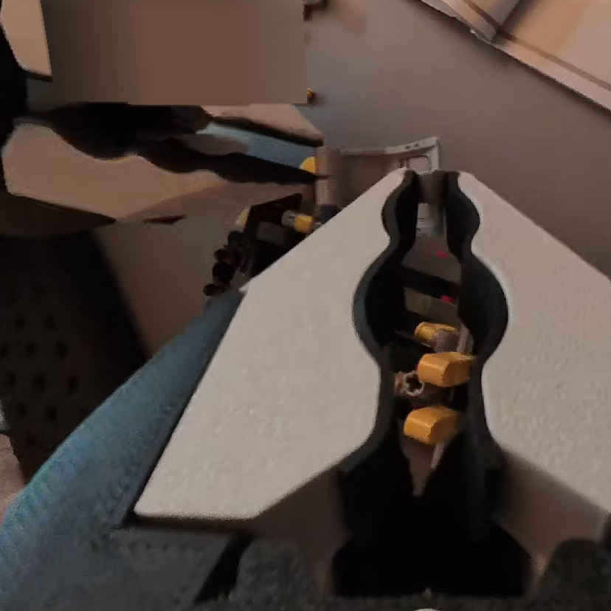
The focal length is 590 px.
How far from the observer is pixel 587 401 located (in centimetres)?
7.2

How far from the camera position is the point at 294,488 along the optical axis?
7.1 cm

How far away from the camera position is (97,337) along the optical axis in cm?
34.6

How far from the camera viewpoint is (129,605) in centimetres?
6.5
